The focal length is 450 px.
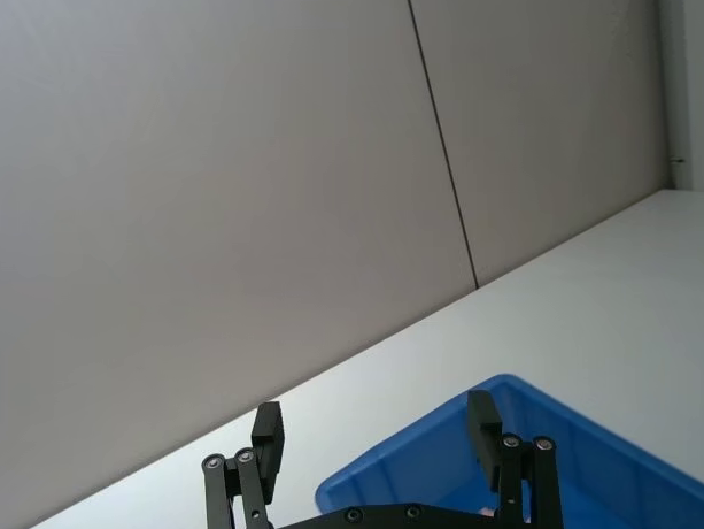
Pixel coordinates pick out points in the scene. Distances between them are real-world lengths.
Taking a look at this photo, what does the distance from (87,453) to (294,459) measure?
0.727 ft

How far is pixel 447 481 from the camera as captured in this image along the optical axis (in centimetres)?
34.2

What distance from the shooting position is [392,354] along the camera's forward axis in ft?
1.826

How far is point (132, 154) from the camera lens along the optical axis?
44.2cm

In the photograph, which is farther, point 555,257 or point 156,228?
point 555,257

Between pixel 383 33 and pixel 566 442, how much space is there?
1.522 ft

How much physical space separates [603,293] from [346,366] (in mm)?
325

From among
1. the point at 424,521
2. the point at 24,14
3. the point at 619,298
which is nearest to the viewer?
the point at 424,521

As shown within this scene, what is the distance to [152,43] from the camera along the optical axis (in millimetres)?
432

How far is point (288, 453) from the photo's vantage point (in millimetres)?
448

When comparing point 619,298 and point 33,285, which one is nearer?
point 33,285

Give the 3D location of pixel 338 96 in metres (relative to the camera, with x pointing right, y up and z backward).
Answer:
(-0.016, 0.195, -0.521)

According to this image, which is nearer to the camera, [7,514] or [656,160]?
[7,514]

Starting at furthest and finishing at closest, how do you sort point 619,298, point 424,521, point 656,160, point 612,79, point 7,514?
1. point 656,160
2. point 612,79
3. point 619,298
4. point 7,514
5. point 424,521

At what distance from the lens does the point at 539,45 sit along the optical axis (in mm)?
612

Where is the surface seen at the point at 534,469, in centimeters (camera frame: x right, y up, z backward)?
(5.9, -6.6, -14.5)

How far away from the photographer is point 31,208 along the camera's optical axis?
412 mm

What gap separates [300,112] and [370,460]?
1.210 ft

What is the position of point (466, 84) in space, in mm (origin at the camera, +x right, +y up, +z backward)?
(150, 235, -586)

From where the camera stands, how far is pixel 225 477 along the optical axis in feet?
0.473

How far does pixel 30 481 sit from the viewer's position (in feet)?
1.468

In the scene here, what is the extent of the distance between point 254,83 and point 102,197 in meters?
0.193

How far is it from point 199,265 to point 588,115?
1.947 feet
